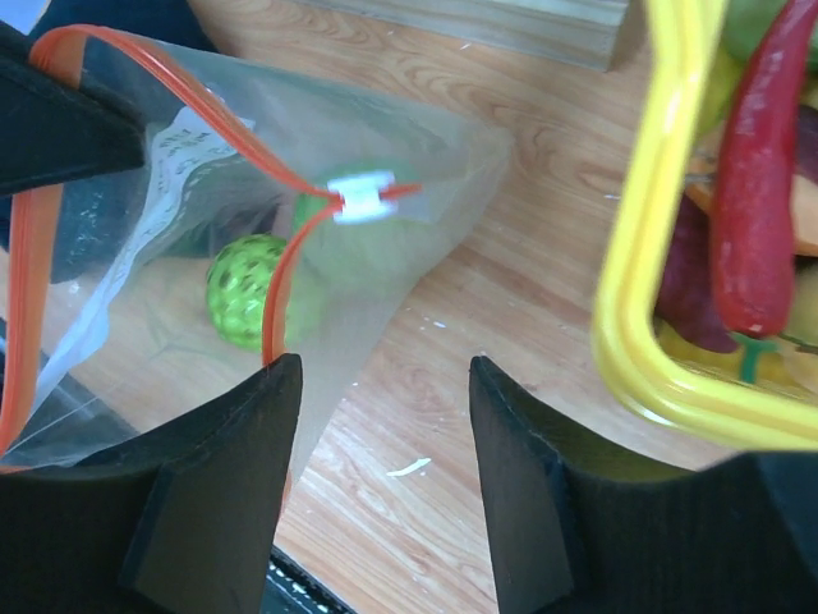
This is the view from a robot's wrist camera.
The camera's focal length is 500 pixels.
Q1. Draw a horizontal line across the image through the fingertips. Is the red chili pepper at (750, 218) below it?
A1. nope

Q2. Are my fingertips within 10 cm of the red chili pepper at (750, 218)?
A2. nope

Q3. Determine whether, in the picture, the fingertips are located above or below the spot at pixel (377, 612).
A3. above

